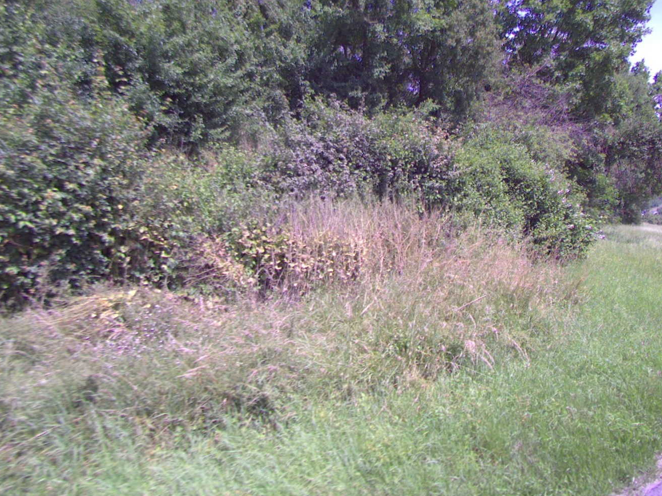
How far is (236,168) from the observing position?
7634mm

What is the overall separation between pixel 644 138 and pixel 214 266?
26729 mm

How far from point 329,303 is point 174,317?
5.83 ft

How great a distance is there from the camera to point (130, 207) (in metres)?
5.66

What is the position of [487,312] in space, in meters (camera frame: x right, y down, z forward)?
(1.92, 0.76, 6.05)

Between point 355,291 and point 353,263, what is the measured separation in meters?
0.44

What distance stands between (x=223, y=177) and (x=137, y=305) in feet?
10.9

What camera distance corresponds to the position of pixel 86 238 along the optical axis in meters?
5.58

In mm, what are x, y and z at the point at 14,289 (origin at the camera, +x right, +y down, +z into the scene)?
(-3221, 405, 5281)

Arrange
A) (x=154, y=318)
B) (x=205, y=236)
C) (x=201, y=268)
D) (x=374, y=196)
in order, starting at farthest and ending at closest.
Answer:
1. (x=374, y=196)
2. (x=201, y=268)
3. (x=205, y=236)
4. (x=154, y=318)

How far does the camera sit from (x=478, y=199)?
944 cm

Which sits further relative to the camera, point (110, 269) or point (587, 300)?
point (587, 300)

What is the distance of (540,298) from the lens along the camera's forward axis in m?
7.92

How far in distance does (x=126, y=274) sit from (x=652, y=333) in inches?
287

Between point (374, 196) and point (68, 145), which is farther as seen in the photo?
point (374, 196)

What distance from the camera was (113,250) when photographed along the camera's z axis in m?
5.66

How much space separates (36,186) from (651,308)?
32.7 ft

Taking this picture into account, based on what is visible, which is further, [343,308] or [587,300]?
[587,300]

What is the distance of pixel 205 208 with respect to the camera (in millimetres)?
6476

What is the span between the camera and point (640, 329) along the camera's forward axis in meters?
7.40

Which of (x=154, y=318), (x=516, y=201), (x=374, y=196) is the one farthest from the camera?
(x=516, y=201)

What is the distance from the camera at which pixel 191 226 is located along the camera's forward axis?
242 inches

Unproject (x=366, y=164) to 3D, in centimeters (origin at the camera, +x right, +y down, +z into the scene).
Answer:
(61, -135, 828)
